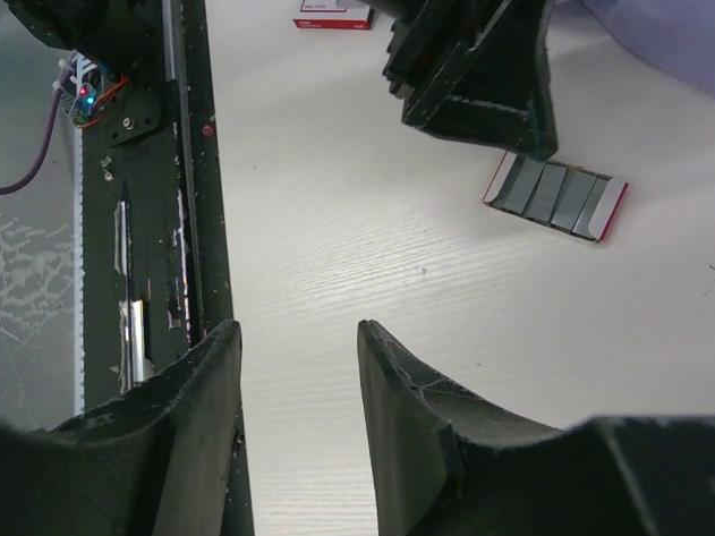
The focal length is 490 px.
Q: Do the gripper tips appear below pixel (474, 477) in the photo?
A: No
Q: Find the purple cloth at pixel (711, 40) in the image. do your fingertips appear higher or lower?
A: Lower
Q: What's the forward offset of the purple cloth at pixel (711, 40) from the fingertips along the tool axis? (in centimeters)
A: 18.7 centimeters
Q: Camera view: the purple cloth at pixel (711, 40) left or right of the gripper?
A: Right
